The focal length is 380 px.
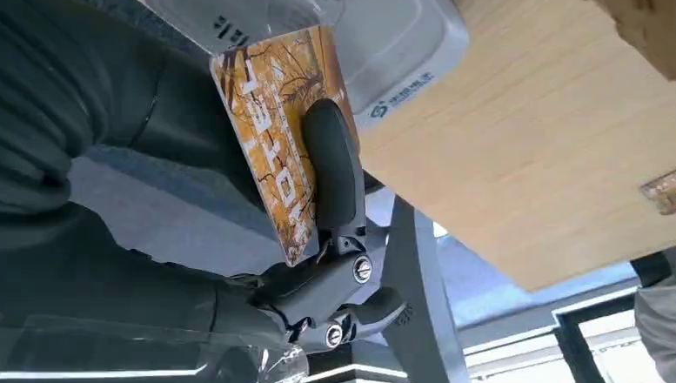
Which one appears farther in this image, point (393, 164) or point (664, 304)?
point (664, 304)

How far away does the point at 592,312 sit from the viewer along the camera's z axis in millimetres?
2880

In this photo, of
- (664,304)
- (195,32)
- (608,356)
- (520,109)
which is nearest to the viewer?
(195,32)

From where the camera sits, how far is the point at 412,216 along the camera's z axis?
53.39 inches

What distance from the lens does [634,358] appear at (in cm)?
288.5

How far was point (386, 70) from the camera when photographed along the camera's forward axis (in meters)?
0.172

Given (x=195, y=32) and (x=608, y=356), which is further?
(x=608, y=356)

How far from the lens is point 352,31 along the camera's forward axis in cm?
16.1

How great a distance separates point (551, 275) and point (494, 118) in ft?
1.107

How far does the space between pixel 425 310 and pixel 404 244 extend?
24.8 centimetres

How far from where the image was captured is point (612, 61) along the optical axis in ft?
0.716

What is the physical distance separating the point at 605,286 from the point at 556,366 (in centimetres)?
89.4

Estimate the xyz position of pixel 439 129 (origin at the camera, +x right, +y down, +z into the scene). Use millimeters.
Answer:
(67, -41, 248)

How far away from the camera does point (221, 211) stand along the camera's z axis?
4.926 ft

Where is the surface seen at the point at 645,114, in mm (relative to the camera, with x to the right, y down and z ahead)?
(212, -53, 260)

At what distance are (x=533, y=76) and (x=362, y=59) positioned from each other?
11.6 centimetres

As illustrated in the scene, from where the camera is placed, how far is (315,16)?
6.31 inches

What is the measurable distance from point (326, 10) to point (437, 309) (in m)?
1.199

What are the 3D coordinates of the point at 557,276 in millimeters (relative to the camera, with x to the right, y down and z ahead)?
(287, 111, 490)

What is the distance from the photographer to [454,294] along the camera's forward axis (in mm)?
2517

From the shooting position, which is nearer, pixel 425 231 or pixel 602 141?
pixel 602 141

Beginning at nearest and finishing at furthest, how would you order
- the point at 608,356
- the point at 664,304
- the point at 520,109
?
1. the point at 520,109
2. the point at 664,304
3. the point at 608,356

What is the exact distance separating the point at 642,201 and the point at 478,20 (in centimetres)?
30.1
